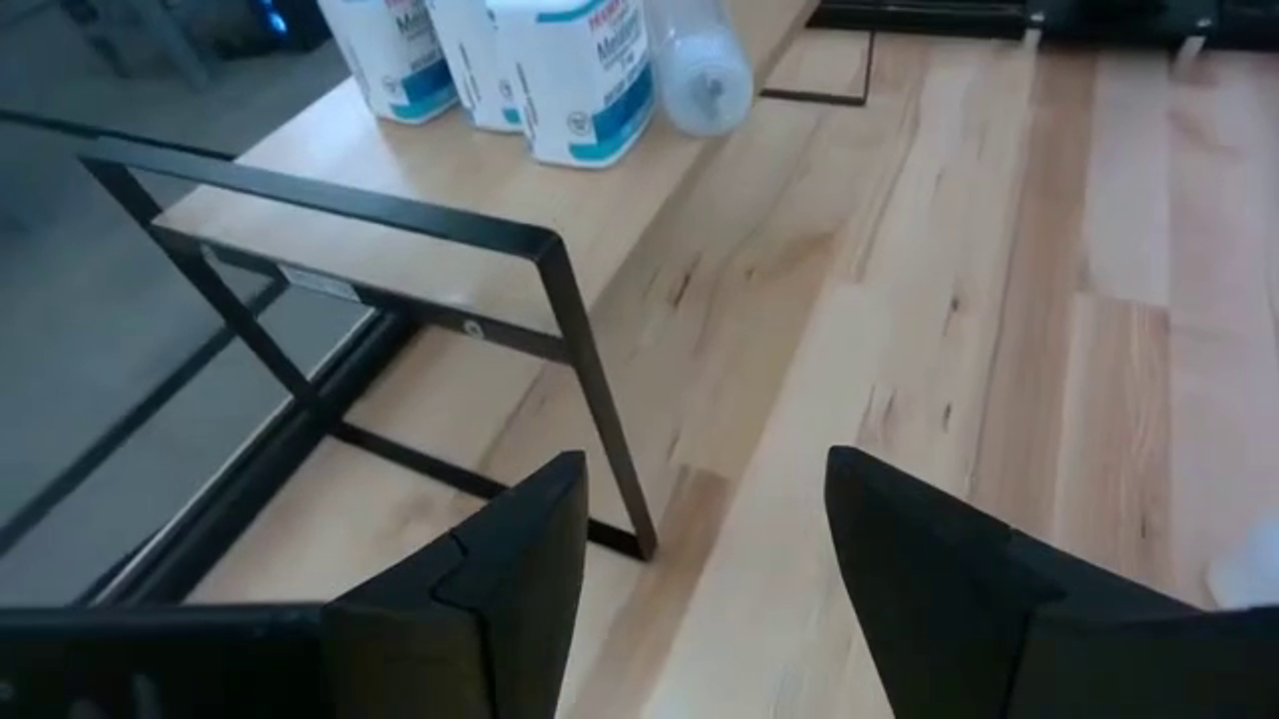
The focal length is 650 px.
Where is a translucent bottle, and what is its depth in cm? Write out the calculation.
Position in the image: (700, 56)
Endpoints: (658, 71), (747, 57)
Apparent span = √((747 - 658)² + (71 - 57)²) = 90 px
Physical span ≈ 3.1 cm
Depth = focal length · physical span / apparent span = 650 · 3.1 / 90 = 22.4 cm
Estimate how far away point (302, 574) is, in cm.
31.0
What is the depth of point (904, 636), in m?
0.080
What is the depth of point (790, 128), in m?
0.495
